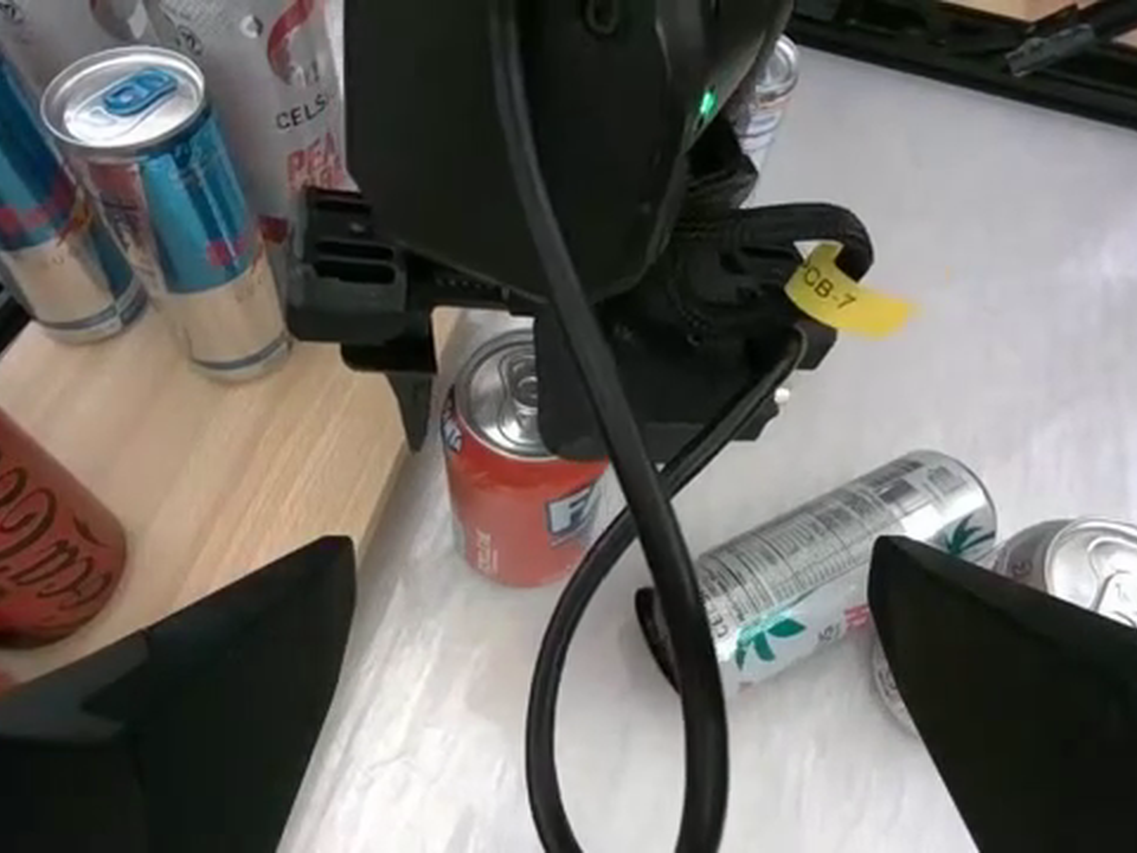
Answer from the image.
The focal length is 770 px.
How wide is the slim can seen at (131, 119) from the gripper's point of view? 4.8 centimetres
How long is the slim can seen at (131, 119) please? 13.4 centimetres
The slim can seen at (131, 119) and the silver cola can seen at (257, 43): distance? 5.4 centimetres
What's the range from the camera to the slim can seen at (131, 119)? 24.9 centimetres
